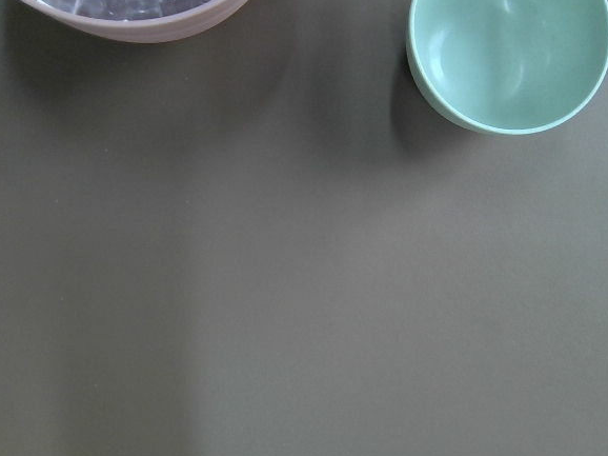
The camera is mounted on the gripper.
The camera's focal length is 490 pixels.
For this image, determine the depth of the spot at pixel (214,424). Measure in cm. Return JSON.

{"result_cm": 34.2}

So how far away from us is the spot at pixel (21,385) in this picture? Measure in cm. Return JSON.

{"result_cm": 33.1}

Report the depth value at the spot at pixel (347,212). Measure in cm. Return JSON.

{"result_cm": 35.4}

i need the depth for the spot at pixel (61,413)
Measure in cm. Return JSON.

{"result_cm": 33.3}

